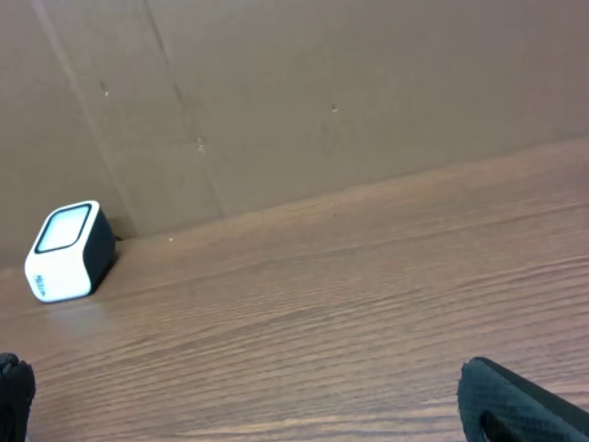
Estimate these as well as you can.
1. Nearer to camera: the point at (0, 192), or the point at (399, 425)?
the point at (399, 425)
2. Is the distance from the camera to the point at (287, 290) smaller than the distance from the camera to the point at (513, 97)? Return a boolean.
true
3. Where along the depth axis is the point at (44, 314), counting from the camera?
about 0.526 meters
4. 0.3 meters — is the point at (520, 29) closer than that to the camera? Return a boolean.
false
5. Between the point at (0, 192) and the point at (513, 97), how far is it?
about 0.760 meters
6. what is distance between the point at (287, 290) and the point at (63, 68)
about 0.431 meters
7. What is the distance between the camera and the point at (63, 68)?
about 0.559 meters
